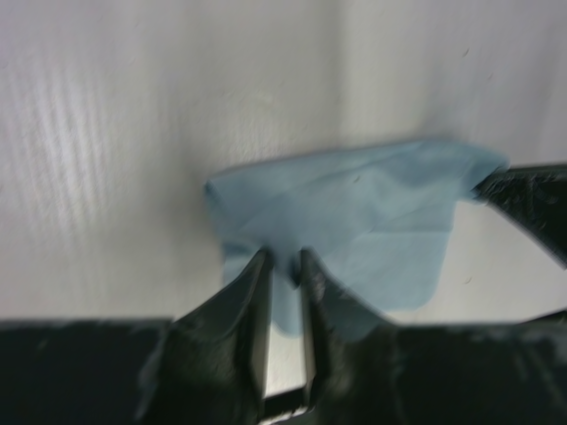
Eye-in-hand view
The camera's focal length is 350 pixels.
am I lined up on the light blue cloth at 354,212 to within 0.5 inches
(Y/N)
N

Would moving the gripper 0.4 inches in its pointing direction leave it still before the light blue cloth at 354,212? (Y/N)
Y

